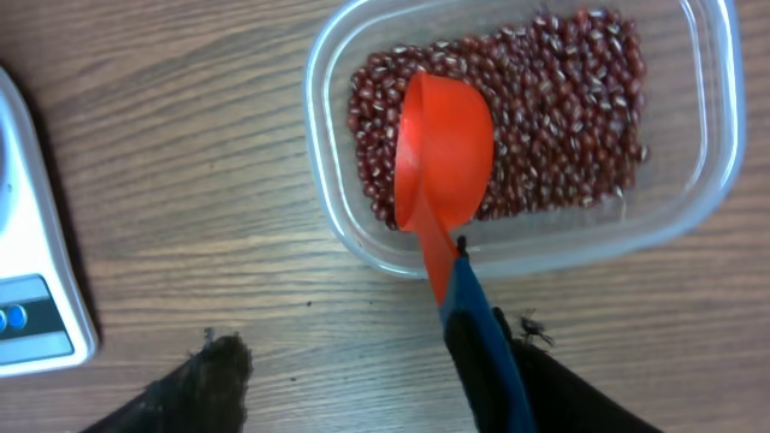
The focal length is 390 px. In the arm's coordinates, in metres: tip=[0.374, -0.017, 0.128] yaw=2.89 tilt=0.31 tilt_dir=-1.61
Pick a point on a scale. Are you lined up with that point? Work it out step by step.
Scale: at (46, 326)
Spot straight below the gripper: (393, 283)
Offset right in the image ≈ -0.215 m
Offset up in the image ≈ -0.050 m
Image right, in the arm's axes = (cos(yaw), sin(yaw)) = (cos(2.89), sin(2.89)) = (-0.969, 0.249)
Image up, in the arm's axes = (-sin(yaw), cos(yaw)) = (-0.249, -0.969)
Move = offset right × image right + offset up × image up = -0.215 × (-0.969, 0.249) + (-0.050) × (-0.249, -0.969) = (0.221, -0.005) m
New position = tip + move = (0.374, -0.017) + (0.221, -0.005) = (0.595, -0.022) m
Distance to move = √(0.221² + (-0.005)²) = 0.221 m
Lined up (within 0.02 m)? 0.221 ≥ 0.02, so no
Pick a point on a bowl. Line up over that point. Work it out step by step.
Bowl: at (693, 118)
Spot straight below the gripper: (393, 283)
Offset right in the image ≈ 0.158 m
Offset up in the image ≈ 0.074 m
Image right, in the arm's axes = (cos(yaw), sin(yaw)) = (cos(2.89), sin(2.89)) = (-0.969, 0.249)
Image up, in the arm's axes = (-sin(yaw), cos(yaw)) = (-0.249, -0.969)
Move = offset right × image right + offset up × image up = 0.158 × (-0.969, 0.249) + 0.074 × (-0.249, -0.969) = (-0.172, -0.032) m
New position = tip + move = (0.374, -0.017) + (-0.172, -0.032) = (0.202, -0.049) m
Distance to move = √((-0.172)² + (-0.032)²) = 0.175 m
Lined up to begin with (within 0.02 m)? 0.175 ≥ 0.02, so no
